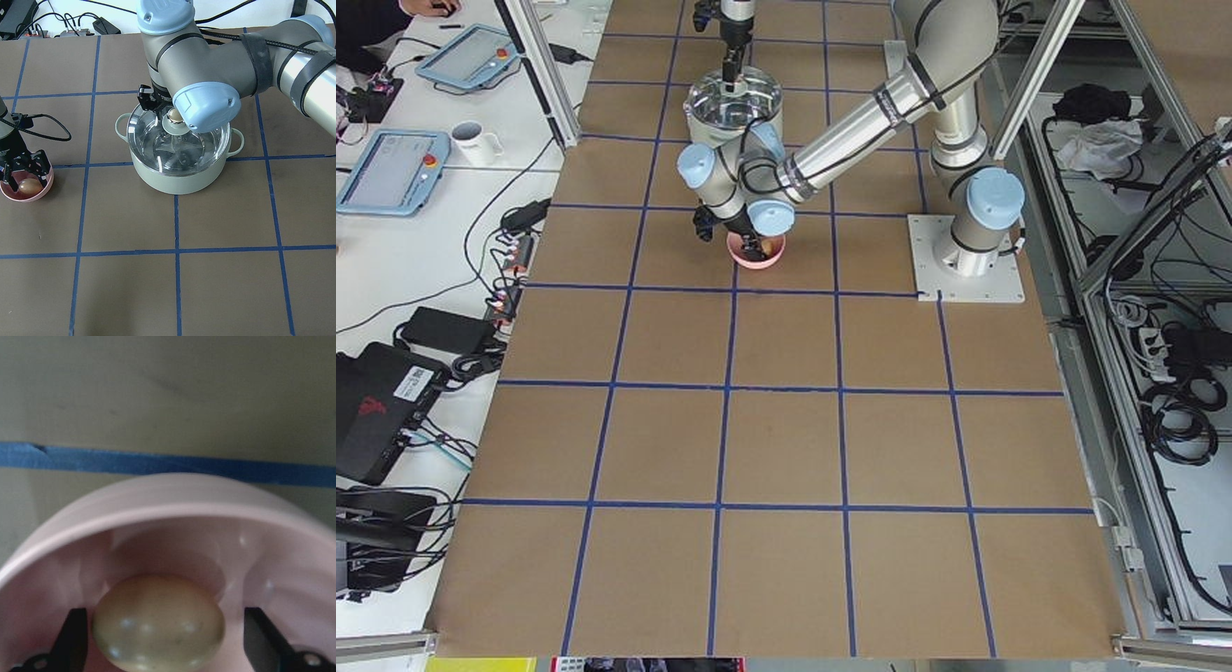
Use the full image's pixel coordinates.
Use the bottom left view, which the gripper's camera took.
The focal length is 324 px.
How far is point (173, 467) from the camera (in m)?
0.125
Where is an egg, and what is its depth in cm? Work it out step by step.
Pixel: (158, 630)
Opposite edges: (92, 623), (225, 623)
Span in pixels = 225 − 92 = 133 px
Physical span ≈ 5.6 cm
Depth = focal length × physical span / span in pixels = 324 × 5.6 / 133 = 13.6 cm
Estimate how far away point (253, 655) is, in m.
0.123
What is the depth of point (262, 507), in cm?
8.2
